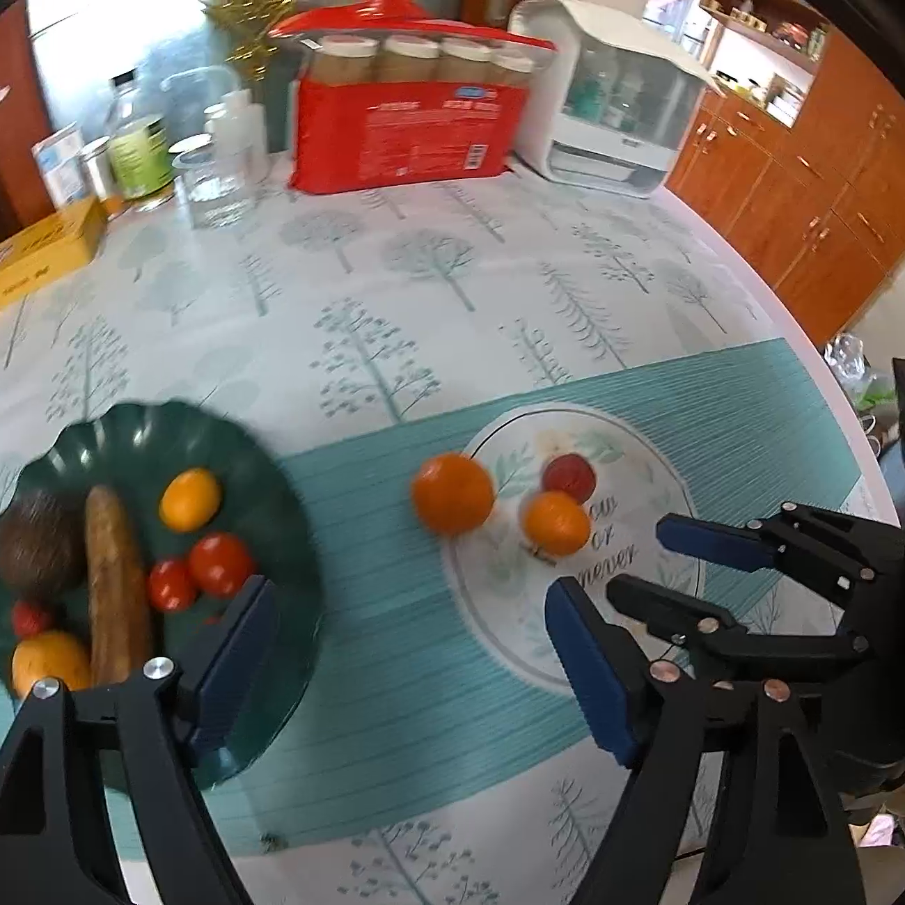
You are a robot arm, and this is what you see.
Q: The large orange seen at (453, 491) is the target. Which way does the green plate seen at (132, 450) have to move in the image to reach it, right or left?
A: right
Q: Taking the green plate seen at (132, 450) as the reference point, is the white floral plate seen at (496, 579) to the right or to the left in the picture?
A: right
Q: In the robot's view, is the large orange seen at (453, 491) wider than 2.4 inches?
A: no
